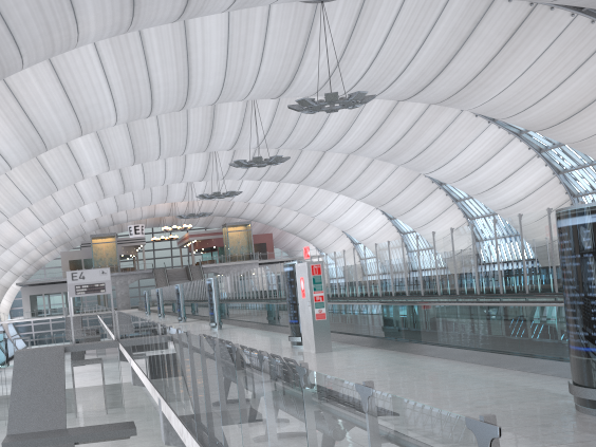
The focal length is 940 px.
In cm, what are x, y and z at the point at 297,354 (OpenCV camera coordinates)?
(-1, 262, 1868)

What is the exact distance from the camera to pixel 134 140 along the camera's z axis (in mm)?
64022

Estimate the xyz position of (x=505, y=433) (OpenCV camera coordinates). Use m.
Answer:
(1.74, 1.77, 8.02)

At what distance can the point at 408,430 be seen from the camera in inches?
111

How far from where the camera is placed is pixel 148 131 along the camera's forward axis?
6363 cm

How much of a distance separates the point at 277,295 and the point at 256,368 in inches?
1195

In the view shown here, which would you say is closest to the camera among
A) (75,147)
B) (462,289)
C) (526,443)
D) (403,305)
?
(526,443)

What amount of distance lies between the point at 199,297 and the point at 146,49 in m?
20.7

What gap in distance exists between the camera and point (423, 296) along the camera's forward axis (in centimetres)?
1967

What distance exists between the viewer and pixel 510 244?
16281 millimetres

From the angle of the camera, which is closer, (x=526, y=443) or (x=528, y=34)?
(x=526, y=443)

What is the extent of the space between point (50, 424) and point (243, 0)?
16699 millimetres

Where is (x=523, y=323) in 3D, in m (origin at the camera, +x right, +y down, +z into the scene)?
(2.94, 1.33, 12.62)

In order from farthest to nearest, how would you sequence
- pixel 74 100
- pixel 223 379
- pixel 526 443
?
pixel 74 100 → pixel 526 443 → pixel 223 379

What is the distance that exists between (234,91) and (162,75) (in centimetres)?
541

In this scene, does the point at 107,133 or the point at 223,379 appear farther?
the point at 107,133

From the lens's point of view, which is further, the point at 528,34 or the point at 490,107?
the point at 490,107

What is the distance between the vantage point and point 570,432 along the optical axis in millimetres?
7843

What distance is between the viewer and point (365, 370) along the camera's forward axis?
47.1 ft

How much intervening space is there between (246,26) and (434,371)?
33689mm

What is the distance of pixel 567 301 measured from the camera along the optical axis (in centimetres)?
890

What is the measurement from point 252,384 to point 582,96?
4936 cm

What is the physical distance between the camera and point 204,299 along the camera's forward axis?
189 ft
